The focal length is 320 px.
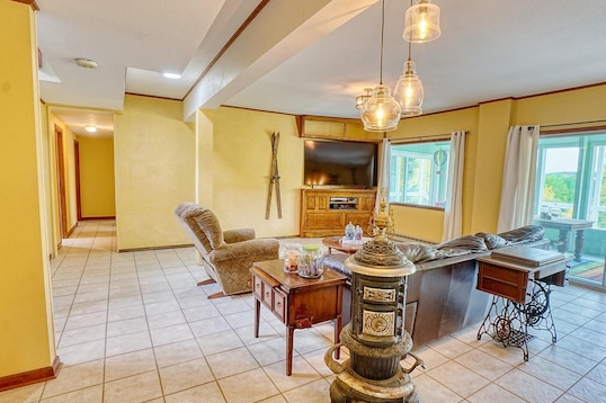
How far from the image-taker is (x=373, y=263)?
5.54 feet

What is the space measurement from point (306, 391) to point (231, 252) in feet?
5.62

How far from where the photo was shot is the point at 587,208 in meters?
4.00

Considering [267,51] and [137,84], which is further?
[137,84]

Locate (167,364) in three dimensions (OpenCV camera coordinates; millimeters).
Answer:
(-949, 1148, 2300)

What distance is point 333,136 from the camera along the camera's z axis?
6982 mm

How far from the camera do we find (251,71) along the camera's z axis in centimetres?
269

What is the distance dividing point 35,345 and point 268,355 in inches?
58.0

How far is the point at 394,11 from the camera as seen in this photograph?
2.36m

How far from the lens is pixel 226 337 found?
8.78ft

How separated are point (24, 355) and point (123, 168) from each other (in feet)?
12.2

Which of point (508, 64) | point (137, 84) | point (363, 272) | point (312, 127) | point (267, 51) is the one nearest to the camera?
point (363, 272)

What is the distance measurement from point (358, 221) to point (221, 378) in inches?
210

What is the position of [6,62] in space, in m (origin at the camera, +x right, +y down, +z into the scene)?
(-1.65, -0.77, 1.92)

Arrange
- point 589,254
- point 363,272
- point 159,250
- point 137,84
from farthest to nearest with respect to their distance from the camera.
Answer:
point 159,250
point 137,84
point 589,254
point 363,272

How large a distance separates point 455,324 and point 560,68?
2.94 meters

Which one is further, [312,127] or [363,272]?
[312,127]

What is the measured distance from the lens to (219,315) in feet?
10.1

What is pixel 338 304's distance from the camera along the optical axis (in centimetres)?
230

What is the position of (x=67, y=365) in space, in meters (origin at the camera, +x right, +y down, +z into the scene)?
(-1.61, 1.13, 2.29)

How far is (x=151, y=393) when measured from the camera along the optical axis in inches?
78.3

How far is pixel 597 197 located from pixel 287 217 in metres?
5.01
